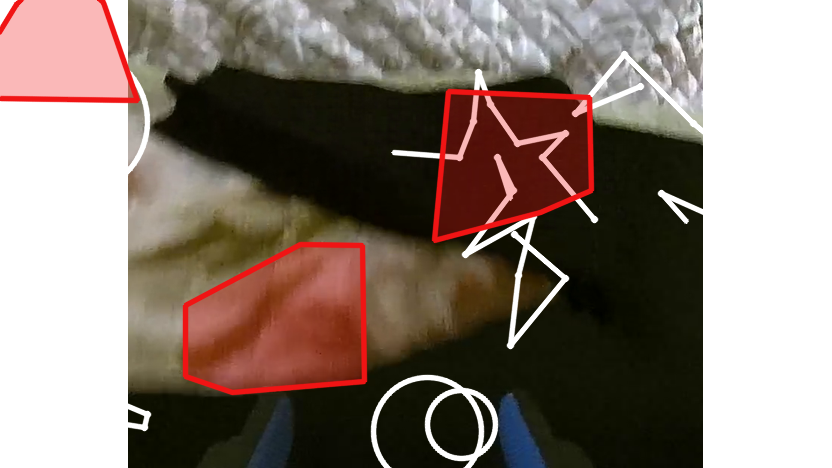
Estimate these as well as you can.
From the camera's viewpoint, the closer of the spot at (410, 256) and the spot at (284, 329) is the spot at (284, 329).
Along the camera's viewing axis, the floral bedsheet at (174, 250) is 21.7 cm out.
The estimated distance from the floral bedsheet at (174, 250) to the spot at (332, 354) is 10.2 cm.
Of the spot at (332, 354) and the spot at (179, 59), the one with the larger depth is the spot at (179, 59).
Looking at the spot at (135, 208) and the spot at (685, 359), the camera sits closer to the spot at (685, 359).
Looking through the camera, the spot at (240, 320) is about 19.9 cm away.
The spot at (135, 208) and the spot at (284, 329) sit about 12.3 cm from each other.
